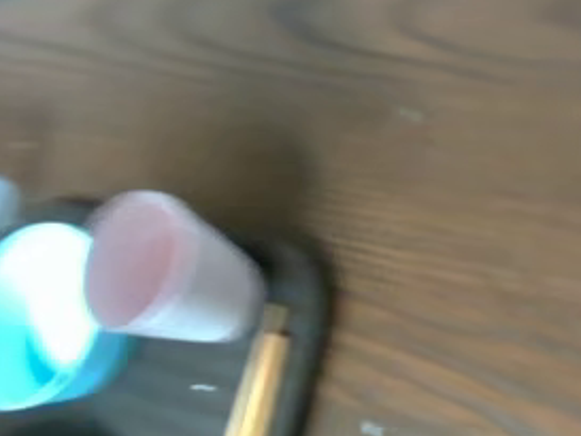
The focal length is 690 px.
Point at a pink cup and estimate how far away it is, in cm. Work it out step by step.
Position in the image: (171, 279)
Opposite edges: (88, 258), (260, 275)
Apparent size = sqrt((260 - 88)^2 + (275 - 258)^2) = 173 px
True size ≈ 9.5 cm
Distance = focal length * true size / apparent size = 690 * 9.5 / 173 = 37.9 cm
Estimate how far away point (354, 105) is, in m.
0.44
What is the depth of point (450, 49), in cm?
42.0
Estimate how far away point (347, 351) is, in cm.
38.8
